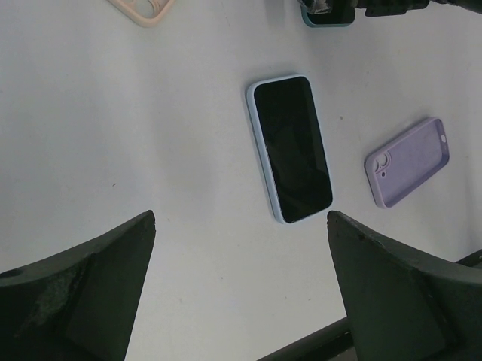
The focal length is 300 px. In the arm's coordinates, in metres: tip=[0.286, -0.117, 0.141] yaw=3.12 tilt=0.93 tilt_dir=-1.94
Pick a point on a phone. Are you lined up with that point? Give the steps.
Phone: pixel (280, 101)
Going straight down, the gripper lands at: (181, 198)
Gap right in the image ~ 0.099 m
Gap up in the image ~ 0.094 m
Image right, in the arm's axes = (cos(yaw), sin(yaw)) = (cos(3.12), sin(3.12)) = (-1.000, 0.022)
Image up, in the arm's axes = (-sin(yaw), cos(yaw)) = (-0.022, -1.000)
Move = gap right * image right + gap up * image up = 0.099 * (-1.000, 0.022) + 0.094 * (-0.022, -1.000) = (-0.101, -0.092) m
Target = tip + move = (0.286, -0.117) + (-0.101, -0.092) = (0.185, -0.209) m
Distance to move = sqrt((-0.101)**2 + (-0.092)**2) = 0.137 m
Lined up (within 0.02 m)? 0.137 >= 0.02, so no
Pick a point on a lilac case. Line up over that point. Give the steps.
Lilac case: pixel (404, 163)
Going straight down, the gripper lands at: (181, 198)
Gap right in the image ~ 0.303 m
Gap up in the image ~ 0.035 m
Image right, in the arm's axes = (cos(yaw), sin(yaw)) = (cos(3.12), sin(3.12)) = (-1.000, 0.022)
Image up, in the arm's axes = (-sin(yaw), cos(yaw)) = (-0.022, -1.000)
Move = gap right * image right + gap up * image up = 0.303 * (-1.000, 0.022) + 0.035 * (-0.022, -1.000) = (-0.304, -0.028) m
Target = tip + move = (0.286, -0.117) + (-0.304, -0.028) = (-0.018, -0.145) m
Distance to move = sqrt((-0.304)**2 + (-0.028)**2) = 0.305 m
Lined up already (within 0.02 m)? 0.305 >= 0.02, so no
